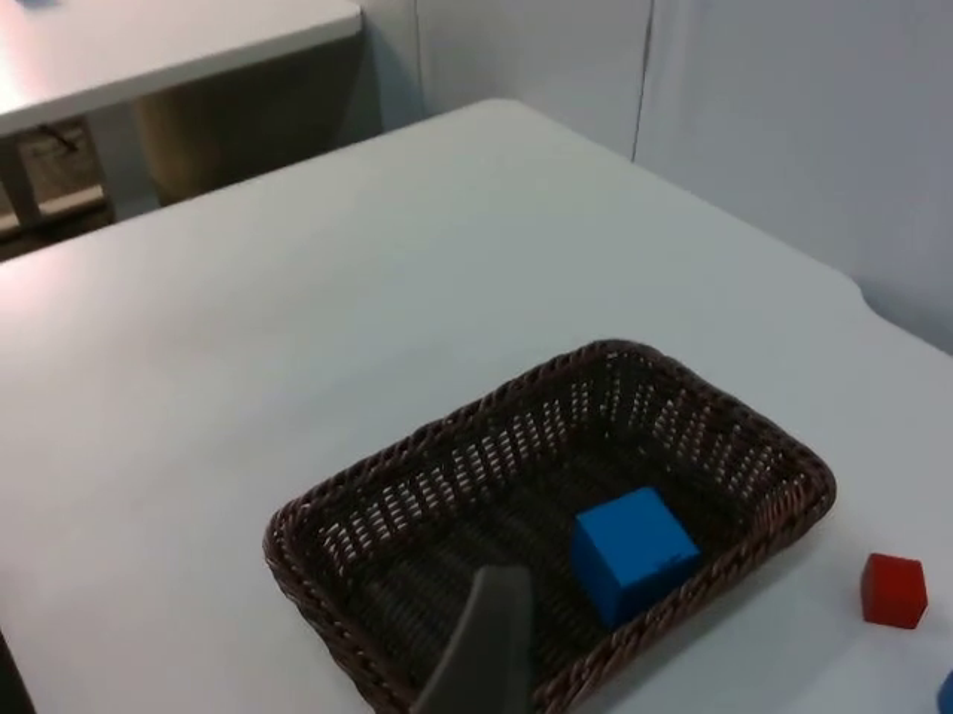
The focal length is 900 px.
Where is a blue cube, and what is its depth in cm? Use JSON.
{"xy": [633, 551], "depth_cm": 48.9}
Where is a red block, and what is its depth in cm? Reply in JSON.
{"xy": [891, 583], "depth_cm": 51.9}
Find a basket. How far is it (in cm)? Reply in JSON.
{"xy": [375, 554], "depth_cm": 54.6}
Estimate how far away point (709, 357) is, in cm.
71.1
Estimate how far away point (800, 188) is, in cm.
79.4
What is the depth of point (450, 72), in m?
1.13
